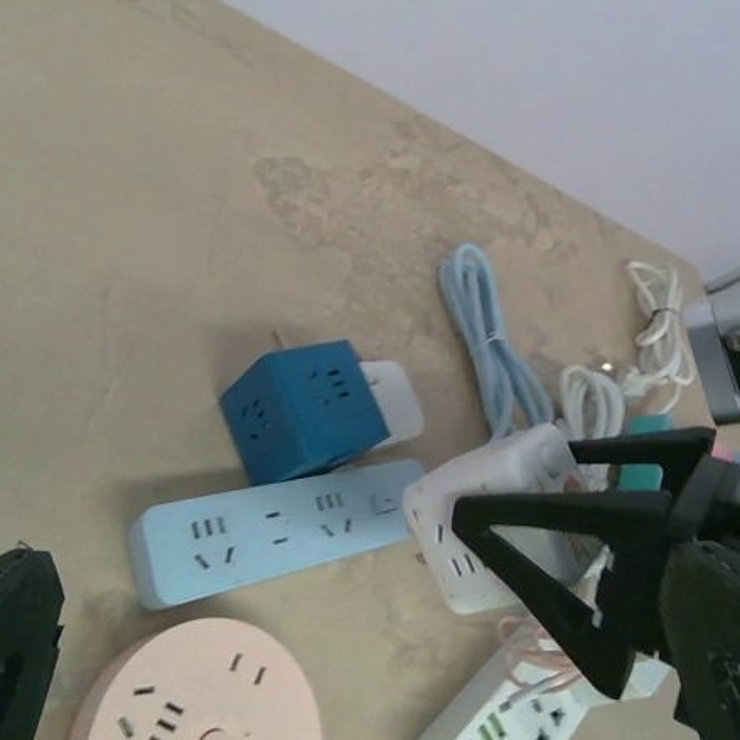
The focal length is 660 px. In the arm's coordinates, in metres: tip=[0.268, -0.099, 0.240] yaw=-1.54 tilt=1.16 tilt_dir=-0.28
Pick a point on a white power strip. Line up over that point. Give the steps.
White power strip: pixel (474, 723)
Spot straight below the gripper: (27, 724)
Error right in the image ≈ 0.205 m
Error up in the image ≈ 0.009 m
Image right, in the arm's axes = (cos(yaw), sin(yaw)) = (cos(-1.54), sin(-1.54)) = (0.031, -1.000)
Image up, in the arm's axes = (-sin(yaw), cos(yaw)) = (1.000, 0.031)
Move = error right × image right + error up × image up = 0.205 × (0.031, -1.000) + 0.009 × (1.000, 0.031) = (0.015, -0.205) m
Goal = tip + move = (0.268, -0.099) + (0.015, -0.205) = (0.283, -0.304) m
Distance to move = √(0.015² + (-0.205)²) = 0.206 m
Lined up to begin with (within 0.02 m)? 0.206 ≥ 0.02, so no
